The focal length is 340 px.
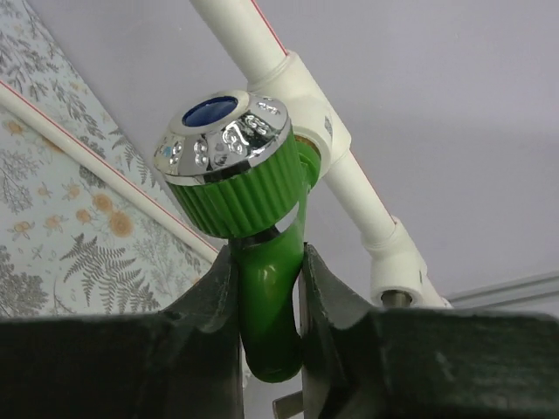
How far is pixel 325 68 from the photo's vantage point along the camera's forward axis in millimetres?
459

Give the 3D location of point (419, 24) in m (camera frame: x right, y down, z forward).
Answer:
(0.170, -0.224, 0.407)

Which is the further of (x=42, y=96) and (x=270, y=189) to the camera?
(x=42, y=96)

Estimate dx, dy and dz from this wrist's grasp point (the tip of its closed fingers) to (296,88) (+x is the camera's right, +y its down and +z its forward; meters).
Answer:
(0.012, -0.080, 0.025)

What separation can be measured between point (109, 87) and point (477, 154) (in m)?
0.569

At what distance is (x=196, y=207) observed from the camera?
0.097 metres

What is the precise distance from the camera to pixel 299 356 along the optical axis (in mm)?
119

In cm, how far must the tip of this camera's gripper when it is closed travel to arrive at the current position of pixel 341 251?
46.3

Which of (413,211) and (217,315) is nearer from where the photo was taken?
(217,315)

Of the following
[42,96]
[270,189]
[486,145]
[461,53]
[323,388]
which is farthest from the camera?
[42,96]

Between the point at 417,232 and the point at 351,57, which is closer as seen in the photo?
the point at 351,57

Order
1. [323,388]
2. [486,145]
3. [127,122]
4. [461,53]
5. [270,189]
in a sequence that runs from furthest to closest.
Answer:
1. [127,122]
2. [486,145]
3. [461,53]
4. [270,189]
5. [323,388]

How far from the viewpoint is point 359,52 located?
1.442 feet

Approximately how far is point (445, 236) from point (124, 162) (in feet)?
1.738

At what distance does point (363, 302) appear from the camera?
85mm

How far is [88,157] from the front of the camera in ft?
1.609

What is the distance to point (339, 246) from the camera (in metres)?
0.592

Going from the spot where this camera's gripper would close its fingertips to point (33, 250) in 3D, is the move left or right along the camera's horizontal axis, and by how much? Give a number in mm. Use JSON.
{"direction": "left", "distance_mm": 289}

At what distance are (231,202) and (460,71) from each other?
1.433 ft

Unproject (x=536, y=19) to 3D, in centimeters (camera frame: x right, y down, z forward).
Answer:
(28.7, -21.2, 37.7)

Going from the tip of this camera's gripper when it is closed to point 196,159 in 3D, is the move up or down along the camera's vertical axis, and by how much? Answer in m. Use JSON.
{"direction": "up", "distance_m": 0.031}

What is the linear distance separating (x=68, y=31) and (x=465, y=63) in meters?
0.576

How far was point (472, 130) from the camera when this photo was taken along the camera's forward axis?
17.60 inches

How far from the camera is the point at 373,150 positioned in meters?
0.495

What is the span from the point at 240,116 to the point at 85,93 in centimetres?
56.4

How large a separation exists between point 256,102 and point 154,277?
0.490 m

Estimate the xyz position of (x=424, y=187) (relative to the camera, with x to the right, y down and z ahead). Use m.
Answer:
(0.215, -0.035, 0.501)
